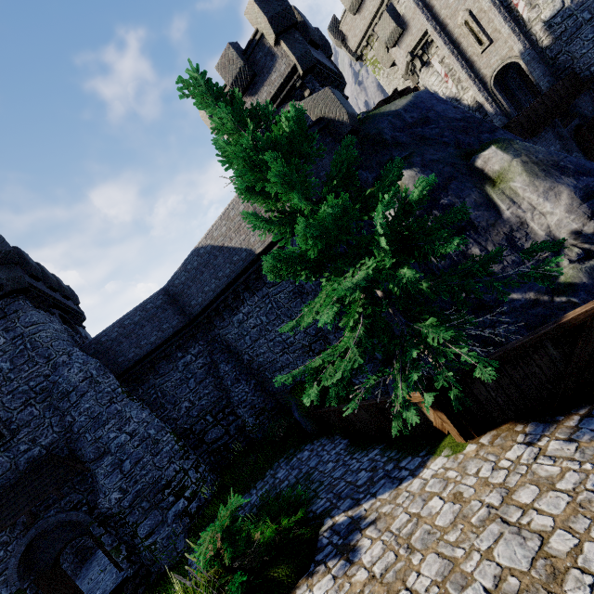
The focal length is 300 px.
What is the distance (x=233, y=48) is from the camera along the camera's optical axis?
1429cm

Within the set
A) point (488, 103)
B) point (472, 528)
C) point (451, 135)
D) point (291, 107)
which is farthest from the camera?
point (488, 103)

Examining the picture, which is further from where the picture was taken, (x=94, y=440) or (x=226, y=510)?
(x=94, y=440)

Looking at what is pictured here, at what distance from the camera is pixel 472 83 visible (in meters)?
20.2

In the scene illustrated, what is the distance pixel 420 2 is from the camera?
19828mm

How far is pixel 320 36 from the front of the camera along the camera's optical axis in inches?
690

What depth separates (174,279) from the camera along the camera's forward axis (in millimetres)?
17016

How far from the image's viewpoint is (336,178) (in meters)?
7.10

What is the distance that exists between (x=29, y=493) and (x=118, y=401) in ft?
15.0

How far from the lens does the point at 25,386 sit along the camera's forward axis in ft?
45.8

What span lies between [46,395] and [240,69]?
18311mm

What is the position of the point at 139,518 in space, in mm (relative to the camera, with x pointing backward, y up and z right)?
(-13562, -10108, -7184)

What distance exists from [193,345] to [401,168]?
15701 mm

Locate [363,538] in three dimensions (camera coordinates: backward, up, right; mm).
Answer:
(-4953, -4032, 1107)

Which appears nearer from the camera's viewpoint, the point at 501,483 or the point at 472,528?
the point at 472,528

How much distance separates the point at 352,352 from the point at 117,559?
16.4m

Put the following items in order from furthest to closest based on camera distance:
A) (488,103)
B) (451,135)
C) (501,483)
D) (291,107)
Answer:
(488,103)
(451,135)
(291,107)
(501,483)

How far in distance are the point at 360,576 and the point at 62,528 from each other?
1695 centimetres

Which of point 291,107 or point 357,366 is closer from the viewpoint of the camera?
point 357,366

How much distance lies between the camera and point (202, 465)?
15961 mm

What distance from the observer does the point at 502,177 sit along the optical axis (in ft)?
31.5

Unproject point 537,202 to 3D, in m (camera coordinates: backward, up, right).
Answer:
(-8.88, 2.82, 7.20)

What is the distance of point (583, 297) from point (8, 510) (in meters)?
22.0
